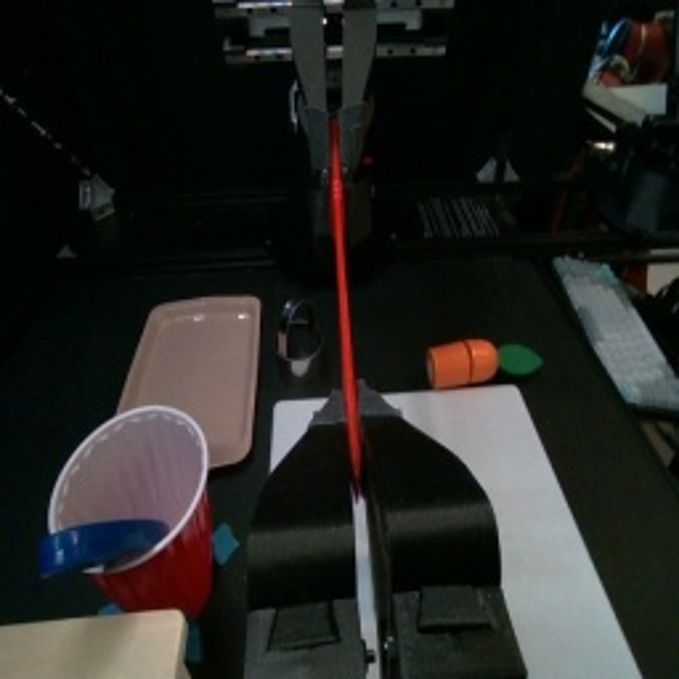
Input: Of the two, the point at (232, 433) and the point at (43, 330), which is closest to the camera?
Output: point at (232, 433)
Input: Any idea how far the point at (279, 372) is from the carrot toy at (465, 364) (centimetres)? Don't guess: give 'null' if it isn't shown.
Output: 21.9
